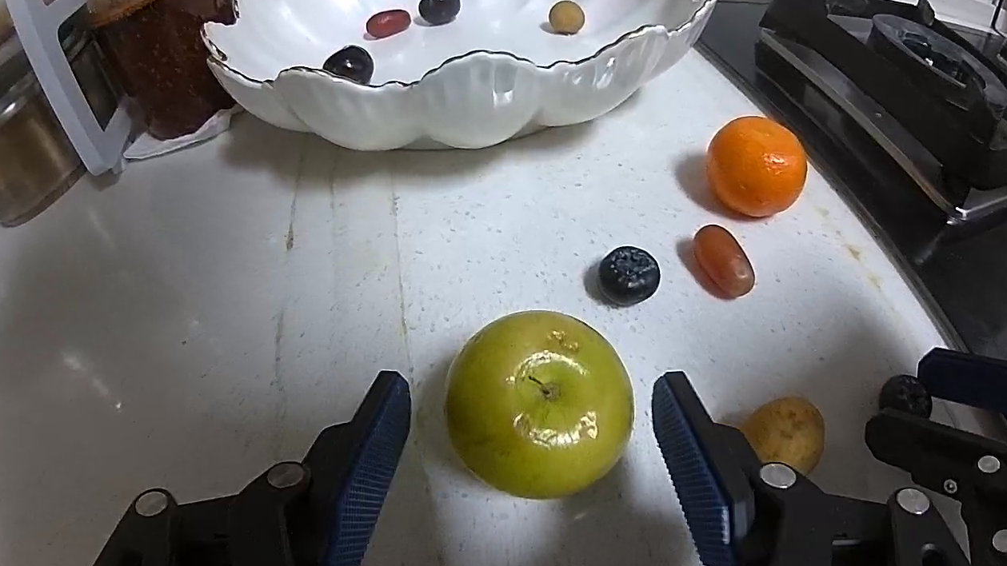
If the gripper picked up the red grape, would it bring it closer to the camera or farther from the camera to place it at the green apple?
Closer.

Going by the photo, to move the scalloped white bowl at (457,111) to where the orange at (757,167) is, would you go right or left?
Right.

Against the scalloped white bowl at (457,111), is the green apple down or up in the picture?
Down.

Which horizontal direction in the frame leads the green apple to the orange at (757,167)?
Right.

Relative to the green apple, is the orange at (757,167) farther from or closer to the camera?
Farther.

